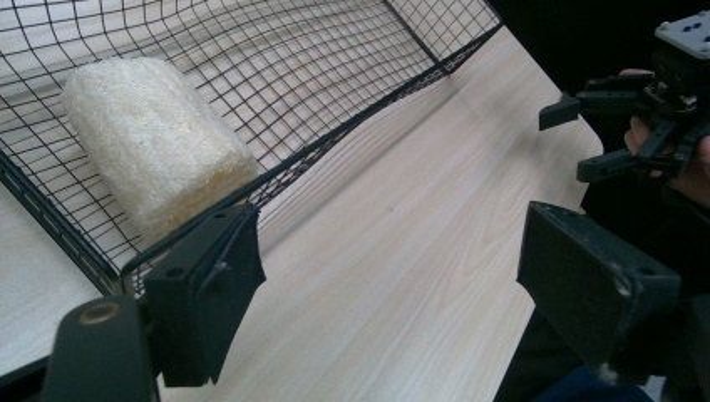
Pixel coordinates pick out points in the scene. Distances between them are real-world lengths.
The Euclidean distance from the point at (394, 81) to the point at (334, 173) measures 13.4 cm.
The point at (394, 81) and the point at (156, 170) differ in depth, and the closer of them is the point at (156, 170).
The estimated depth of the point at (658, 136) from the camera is 30.0 cm.
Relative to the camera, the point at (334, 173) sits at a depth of 27.2 cm.
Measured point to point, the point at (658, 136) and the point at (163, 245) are 37.2 cm apart.
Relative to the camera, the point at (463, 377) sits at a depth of 25.5 cm.
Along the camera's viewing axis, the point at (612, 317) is 6.6 cm out.
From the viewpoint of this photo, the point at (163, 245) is 10.3 cm away.
